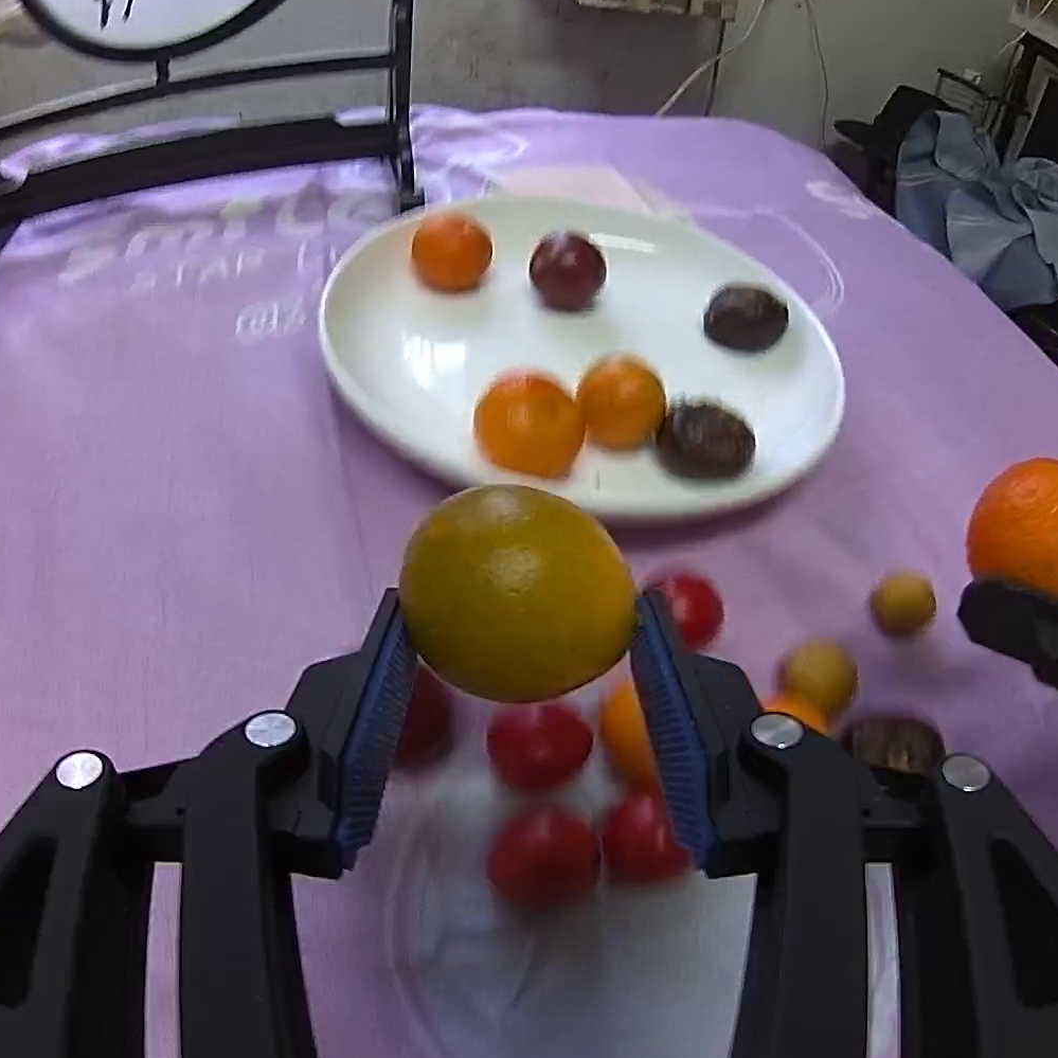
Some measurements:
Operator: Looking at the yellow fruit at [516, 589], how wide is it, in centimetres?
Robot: roughly 3.9 cm
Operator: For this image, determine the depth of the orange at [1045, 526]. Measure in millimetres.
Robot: roughly 110 mm
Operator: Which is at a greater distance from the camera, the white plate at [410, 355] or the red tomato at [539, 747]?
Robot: the white plate
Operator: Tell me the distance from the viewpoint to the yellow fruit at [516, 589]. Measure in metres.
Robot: roughly 0.096 m
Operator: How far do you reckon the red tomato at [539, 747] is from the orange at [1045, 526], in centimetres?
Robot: roughly 14.2 cm
